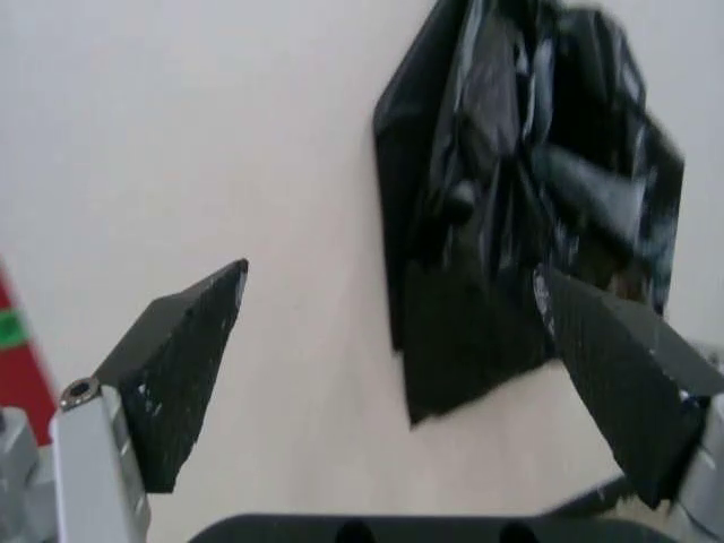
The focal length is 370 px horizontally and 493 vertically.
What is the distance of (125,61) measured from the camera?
1.154 feet

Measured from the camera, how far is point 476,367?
1.583 feet

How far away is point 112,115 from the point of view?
0.360 meters

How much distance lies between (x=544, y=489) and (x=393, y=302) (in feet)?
1.438

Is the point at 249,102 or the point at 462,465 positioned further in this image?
the point at 462,465

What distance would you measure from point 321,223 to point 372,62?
14.8cm

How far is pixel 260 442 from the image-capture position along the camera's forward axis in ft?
1.613

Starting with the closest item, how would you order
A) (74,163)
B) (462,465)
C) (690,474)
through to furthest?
(690,474) → (74,163) → (462,465)

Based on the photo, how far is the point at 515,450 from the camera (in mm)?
619

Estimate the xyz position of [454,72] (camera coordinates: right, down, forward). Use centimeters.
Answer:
(9.5, -15.2, 37.0)

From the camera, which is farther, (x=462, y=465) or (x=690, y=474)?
(x=462, y=465)

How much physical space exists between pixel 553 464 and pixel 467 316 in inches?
14.06

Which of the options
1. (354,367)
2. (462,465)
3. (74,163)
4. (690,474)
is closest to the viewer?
(690,474)

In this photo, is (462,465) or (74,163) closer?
(74,163)

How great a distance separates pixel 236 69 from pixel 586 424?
2.265 ft

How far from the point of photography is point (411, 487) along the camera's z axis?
1.909ft

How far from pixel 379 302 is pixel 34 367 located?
47.1 centimetres

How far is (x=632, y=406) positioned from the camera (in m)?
0.087

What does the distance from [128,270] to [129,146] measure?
0.100 meters

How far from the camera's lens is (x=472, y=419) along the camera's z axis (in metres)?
0.578

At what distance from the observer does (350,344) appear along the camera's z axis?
489 mm

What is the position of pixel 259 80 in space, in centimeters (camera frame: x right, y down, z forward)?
(-10.6, -15.2, 38.6)

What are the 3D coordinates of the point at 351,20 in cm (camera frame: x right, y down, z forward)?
(-1.0, -20.4, 39.5)
